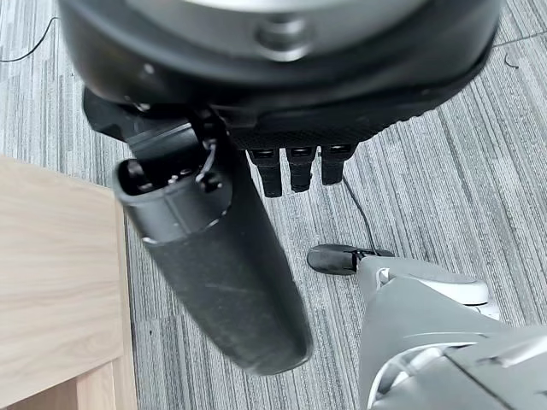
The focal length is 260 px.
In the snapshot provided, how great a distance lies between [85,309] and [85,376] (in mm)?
171

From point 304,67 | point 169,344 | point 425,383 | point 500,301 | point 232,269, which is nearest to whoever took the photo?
point 304,67

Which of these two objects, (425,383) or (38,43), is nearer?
(425,383)

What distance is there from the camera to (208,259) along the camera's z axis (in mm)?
65

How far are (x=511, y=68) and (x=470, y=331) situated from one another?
0.675 m

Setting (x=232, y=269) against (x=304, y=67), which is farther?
(x=232, y=269)

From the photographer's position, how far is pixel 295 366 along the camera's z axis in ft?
0.302

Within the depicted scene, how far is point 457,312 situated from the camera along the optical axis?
6.46 inches

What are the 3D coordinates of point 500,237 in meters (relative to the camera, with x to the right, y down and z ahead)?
(0.442, 0.046, 0.498)

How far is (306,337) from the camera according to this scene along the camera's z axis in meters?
0.092

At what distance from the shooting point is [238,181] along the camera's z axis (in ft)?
0.210

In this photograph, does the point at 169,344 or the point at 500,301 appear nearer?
the point at 500,301

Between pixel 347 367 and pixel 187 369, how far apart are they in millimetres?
361

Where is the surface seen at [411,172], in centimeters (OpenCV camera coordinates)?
(29.7, -8.8, 55.1)

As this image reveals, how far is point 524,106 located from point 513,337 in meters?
0.634

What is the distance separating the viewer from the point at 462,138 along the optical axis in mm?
538

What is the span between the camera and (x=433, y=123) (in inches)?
21.88

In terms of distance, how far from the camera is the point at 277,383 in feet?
1.905

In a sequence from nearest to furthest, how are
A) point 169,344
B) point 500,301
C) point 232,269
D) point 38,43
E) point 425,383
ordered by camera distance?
point 232,269 < point 425,383 < point 500,301 < point 169,344 < point 38,43

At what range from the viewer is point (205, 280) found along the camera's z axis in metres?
0.067

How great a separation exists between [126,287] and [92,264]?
0.372 feet

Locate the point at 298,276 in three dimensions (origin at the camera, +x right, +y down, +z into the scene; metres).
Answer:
(0.060, 0.144, 0.587)
